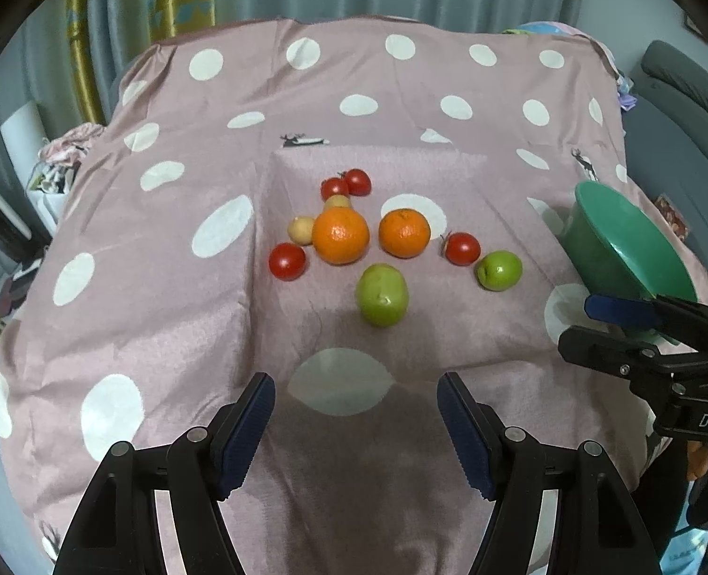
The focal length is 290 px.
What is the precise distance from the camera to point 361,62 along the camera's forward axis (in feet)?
1.452

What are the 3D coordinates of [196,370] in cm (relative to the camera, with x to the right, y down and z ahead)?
(-9.9, 5.1, 15.7)

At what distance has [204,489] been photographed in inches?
1.92

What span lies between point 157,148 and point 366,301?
44.9 cm

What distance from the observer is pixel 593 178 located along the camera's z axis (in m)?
0.428

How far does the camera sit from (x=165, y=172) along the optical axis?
0.314 m

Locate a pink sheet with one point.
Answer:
(360, 87)

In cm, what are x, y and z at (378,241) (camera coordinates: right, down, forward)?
(2.2, -4.1, 25.7)

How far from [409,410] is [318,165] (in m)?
0.265

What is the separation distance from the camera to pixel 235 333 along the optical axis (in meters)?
0.162

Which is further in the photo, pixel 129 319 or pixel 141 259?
pixel 141 259

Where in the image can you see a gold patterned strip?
[84, 49]

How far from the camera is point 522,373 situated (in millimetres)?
150

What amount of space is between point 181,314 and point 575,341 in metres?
0.240

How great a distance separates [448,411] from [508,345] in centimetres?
12.6

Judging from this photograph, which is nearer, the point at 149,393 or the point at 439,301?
the point at 149,393

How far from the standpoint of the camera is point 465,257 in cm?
23.1

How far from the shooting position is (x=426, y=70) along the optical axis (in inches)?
18.11

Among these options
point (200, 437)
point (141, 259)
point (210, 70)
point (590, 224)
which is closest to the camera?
point (200, 437)
